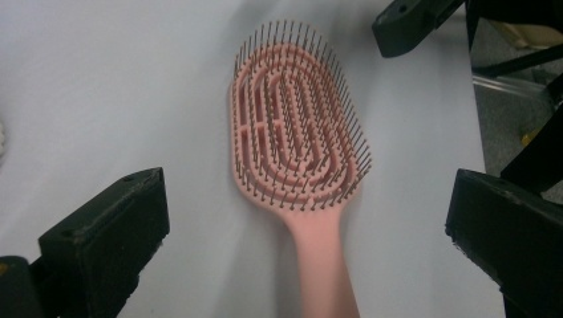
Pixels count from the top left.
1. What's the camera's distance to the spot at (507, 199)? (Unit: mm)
Approximately 69 millimeters
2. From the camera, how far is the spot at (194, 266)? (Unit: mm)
Approximately 136 millimeters
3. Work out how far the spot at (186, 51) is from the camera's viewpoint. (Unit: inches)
Approximately 8.2 inches
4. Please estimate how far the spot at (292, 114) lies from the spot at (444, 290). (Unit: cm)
Approximately 12.2 centimeters
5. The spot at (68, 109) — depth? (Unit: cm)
Approximately 17.5 centimeters
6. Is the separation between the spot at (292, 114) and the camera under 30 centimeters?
Yes
